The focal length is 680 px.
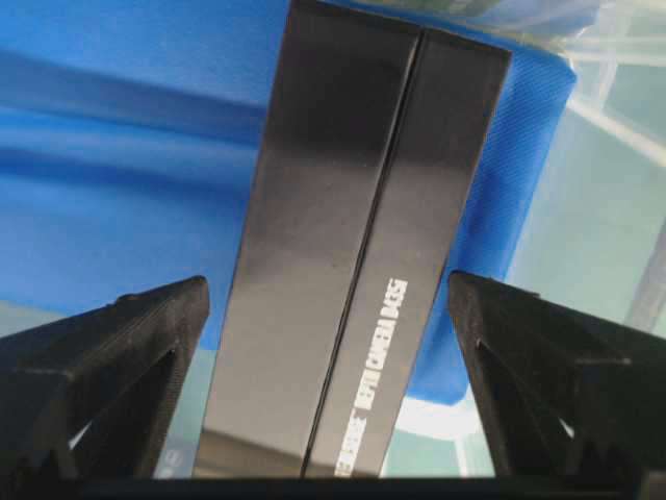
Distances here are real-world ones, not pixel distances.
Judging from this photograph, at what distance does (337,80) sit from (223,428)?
0.100 meters

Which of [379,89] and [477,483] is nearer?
[477,483]

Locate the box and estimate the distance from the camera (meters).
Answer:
(343, 261), 0.171 meters

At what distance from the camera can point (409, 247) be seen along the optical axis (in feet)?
0.553

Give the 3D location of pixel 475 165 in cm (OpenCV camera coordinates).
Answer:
(3.5, -2.2, 16.2)

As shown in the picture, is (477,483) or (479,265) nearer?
(477,483)

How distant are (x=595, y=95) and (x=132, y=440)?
0.729 feet

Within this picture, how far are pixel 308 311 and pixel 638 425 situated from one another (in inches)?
4.12

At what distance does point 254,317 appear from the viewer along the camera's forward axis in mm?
179

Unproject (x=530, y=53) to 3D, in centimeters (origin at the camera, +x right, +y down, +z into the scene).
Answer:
(7.1, -7.3, 24.0)

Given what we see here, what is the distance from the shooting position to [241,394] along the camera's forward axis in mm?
186

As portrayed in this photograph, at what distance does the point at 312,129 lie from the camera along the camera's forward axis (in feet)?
0.531

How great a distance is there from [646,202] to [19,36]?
0.839 feet

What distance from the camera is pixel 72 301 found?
0.942 ft

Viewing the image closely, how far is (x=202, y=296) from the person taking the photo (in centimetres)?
16.0

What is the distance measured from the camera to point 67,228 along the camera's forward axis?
0.276m

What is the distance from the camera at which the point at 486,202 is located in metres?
0.255

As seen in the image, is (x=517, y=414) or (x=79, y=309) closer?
(x=517, y=414)
